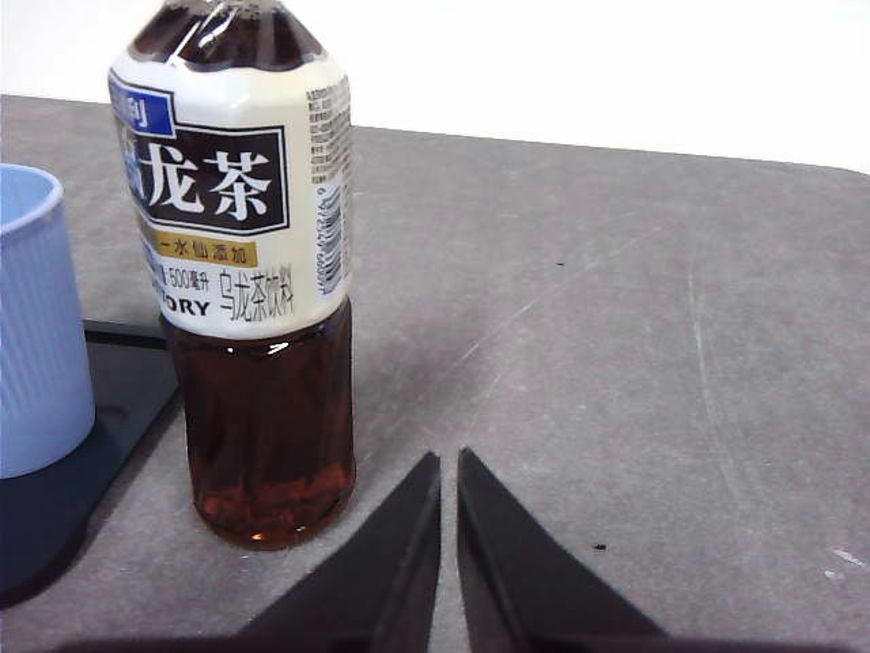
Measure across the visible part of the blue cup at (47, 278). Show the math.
True span ~ 11.7 cm
Opposite edges: (47, 173), (47, 464)
Apparent span = 464 - 173 = 291 px
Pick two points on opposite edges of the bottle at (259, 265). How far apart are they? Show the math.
True span ~ 5.8 cm
Opposite edges: (154, 287), (349, 248)
Apparent span = sqrt((349 - 154)**2 + (287 - 248)**2) = 199 px
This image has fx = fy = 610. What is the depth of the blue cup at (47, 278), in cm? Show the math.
Depth = focal length * true span / apparent span = 610 * 11.7 / 291 = 24.5 cm
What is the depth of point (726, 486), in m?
0.280
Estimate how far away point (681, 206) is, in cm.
55.7
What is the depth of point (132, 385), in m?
0.300
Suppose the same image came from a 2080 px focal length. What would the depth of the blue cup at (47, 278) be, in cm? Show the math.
Depth = focal length * true span / apparent span = 2080 * 11.7 / 291 = 83.6 cm
